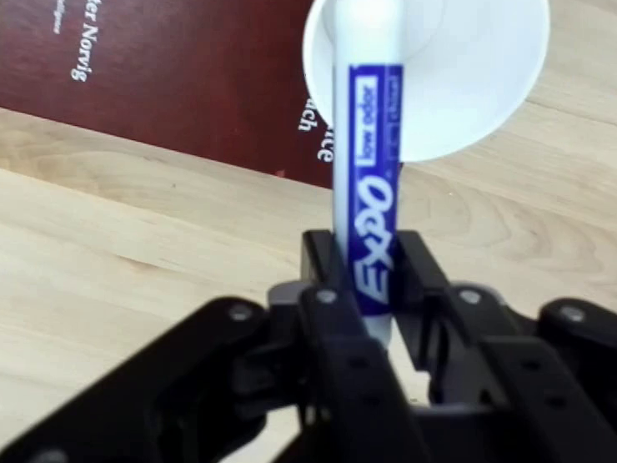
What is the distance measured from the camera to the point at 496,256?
0.455 meters

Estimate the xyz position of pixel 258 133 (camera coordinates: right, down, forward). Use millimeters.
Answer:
(-30, -58, 358)

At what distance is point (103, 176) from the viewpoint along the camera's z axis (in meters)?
0.402

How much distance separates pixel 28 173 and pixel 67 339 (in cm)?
14.2

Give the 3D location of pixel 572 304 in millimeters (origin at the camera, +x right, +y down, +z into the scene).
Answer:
(53, 15, 131)

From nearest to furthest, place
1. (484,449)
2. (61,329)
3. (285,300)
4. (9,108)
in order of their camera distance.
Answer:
(484,449)
(285,300)
(9,108)
(61,329)

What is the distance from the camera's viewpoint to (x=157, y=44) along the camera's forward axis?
0.327 meters

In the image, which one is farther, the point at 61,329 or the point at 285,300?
the point at 61,329

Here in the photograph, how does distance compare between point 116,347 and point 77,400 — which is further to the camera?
point 116,347

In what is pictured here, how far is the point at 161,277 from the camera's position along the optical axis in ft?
1.457

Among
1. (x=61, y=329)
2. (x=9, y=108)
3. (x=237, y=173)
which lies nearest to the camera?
(x=9, y=108)

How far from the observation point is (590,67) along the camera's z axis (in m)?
0.392

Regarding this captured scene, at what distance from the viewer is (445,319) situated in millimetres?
131

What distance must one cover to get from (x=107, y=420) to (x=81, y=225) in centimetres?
35.6

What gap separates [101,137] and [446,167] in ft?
0.754

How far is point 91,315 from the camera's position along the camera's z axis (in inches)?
17.98

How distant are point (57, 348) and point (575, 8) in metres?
0.431

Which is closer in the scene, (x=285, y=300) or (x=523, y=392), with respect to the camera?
(x=523, y=392)

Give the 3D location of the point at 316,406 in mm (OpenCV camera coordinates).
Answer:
(1, 29, 103)

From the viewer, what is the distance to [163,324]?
0.465 meters

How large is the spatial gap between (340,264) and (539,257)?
1.139 ft

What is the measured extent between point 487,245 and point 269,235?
0.155 m

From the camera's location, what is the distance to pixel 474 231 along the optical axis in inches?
17.48
